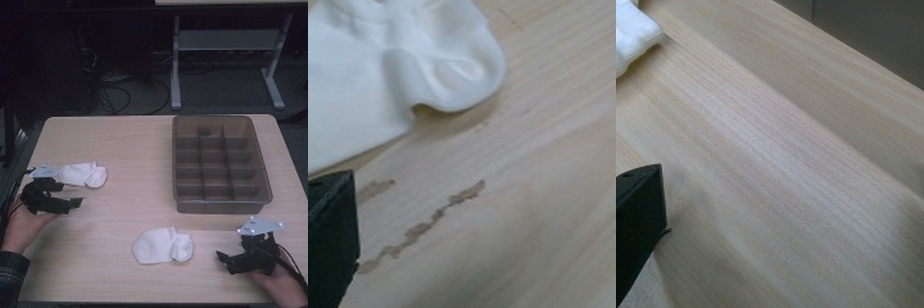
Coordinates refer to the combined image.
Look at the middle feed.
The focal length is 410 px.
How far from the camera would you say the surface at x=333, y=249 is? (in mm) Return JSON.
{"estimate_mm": 82}
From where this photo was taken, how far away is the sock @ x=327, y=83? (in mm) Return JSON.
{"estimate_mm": 169}
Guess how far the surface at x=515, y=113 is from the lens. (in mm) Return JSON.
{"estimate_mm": 181}
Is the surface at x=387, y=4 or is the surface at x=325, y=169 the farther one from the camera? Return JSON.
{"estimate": "surface at x=387, y=4"}
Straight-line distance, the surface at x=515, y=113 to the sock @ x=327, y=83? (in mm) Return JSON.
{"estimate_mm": 81}
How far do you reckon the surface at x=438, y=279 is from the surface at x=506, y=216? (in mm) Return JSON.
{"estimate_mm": 35}
